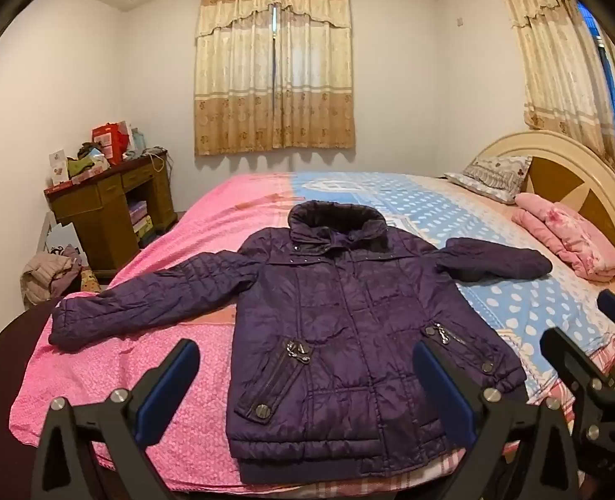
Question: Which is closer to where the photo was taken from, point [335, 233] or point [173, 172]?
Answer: point [335, 233]

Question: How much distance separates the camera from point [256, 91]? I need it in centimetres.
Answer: about 176.9 cm

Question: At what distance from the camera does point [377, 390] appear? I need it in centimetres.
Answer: about 24.1 cm

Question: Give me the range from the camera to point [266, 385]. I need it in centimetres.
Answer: about 24.8 cm

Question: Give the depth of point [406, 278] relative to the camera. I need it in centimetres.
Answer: about 41.8 cm

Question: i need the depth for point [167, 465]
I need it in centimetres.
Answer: about 17.7 cm

